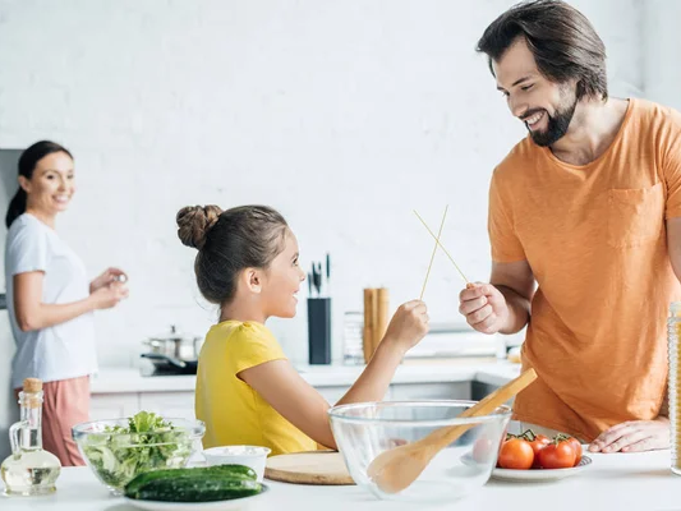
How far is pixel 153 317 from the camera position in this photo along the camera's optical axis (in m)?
4.12

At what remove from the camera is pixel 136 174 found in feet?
13.4

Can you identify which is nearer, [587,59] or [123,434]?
[123,434]

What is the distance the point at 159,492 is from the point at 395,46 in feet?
10.8

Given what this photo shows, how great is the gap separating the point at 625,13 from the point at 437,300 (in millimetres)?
1571

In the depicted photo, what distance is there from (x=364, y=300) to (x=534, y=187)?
1.73 m

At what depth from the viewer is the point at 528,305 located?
8.00 feet

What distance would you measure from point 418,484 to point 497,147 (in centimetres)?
322

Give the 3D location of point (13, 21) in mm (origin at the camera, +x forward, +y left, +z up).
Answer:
(4031, 1330, 953)

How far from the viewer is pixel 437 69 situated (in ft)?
14.3

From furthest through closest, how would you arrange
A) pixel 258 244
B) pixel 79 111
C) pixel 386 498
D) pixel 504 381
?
pixel 79 111
pixel 504 381
pixel 258 244
pixel 386 498

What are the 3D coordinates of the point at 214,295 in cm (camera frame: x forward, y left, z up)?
(217, 28, -9)

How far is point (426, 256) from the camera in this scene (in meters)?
4.31

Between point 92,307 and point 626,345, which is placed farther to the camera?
point 92,307

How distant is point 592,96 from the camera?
2247mm

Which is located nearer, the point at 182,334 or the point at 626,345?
the point at 626,345

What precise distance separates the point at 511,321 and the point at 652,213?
429 millimetres

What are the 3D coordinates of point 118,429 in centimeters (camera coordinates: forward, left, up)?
(155, 35, -27)

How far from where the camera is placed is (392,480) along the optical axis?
1334 millimetres

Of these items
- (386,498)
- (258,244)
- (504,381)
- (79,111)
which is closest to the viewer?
(386,498)

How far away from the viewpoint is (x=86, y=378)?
11.1ft

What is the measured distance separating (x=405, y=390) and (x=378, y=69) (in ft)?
4.85

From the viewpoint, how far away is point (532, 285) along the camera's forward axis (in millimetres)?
2480
